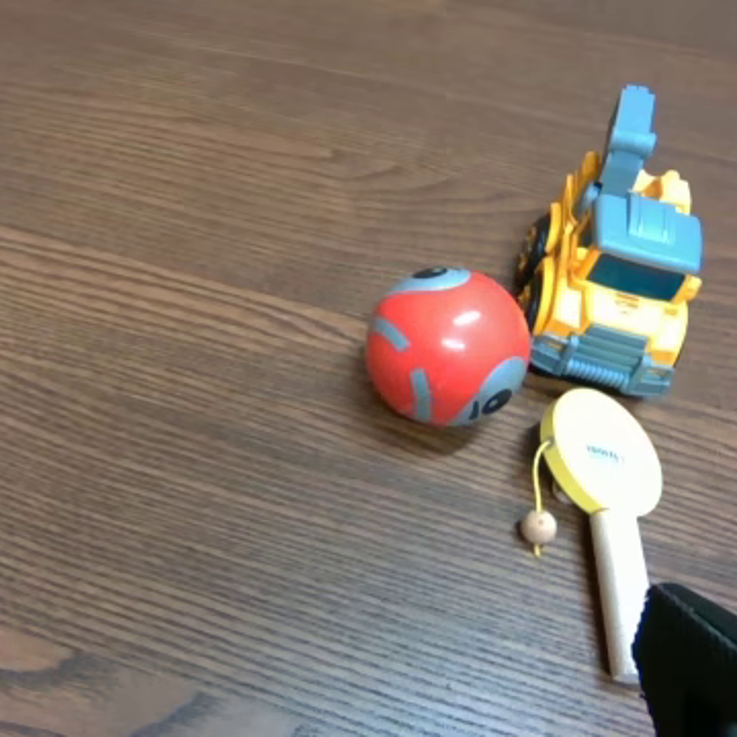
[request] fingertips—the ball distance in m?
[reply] The ball is 0.137 m away.
